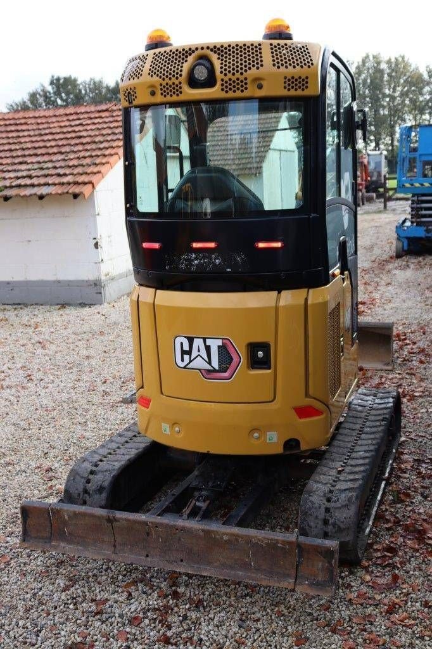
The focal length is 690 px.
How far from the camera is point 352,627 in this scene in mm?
4070

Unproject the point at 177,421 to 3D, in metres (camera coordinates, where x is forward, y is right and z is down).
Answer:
(4.63, -0.26, 0.64)

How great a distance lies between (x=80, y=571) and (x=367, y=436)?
2.29 metres

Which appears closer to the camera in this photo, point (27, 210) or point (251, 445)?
point (251, 445)

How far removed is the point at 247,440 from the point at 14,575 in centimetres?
190

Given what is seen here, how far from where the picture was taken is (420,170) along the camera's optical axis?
702 inches

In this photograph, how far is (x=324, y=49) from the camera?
431 cm

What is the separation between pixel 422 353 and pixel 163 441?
5790 mm

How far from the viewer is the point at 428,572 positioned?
4543 millimetres

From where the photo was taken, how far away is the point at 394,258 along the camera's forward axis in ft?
59.1

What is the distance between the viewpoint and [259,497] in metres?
5.01

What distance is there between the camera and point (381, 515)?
17.3 ft

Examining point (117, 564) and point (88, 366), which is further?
point (88, 366)

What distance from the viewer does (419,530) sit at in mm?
5027

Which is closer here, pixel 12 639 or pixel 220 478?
pixel 12 639

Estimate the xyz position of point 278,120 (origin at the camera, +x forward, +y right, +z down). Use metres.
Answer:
(4.21, 0.38, -1.24)

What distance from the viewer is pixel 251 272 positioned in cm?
429

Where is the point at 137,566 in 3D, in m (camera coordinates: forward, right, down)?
(4.82, -0.54, 1.68)

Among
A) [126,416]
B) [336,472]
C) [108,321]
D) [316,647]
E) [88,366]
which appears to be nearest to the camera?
[316,647]

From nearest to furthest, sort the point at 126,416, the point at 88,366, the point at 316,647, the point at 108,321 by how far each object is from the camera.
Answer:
the point at 316,647 < the point at 126,416 < the point at 88,366 < the point at 108,321

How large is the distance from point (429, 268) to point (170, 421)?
12817 millimetres

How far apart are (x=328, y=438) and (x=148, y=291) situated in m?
1.55

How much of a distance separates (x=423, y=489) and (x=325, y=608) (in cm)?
178
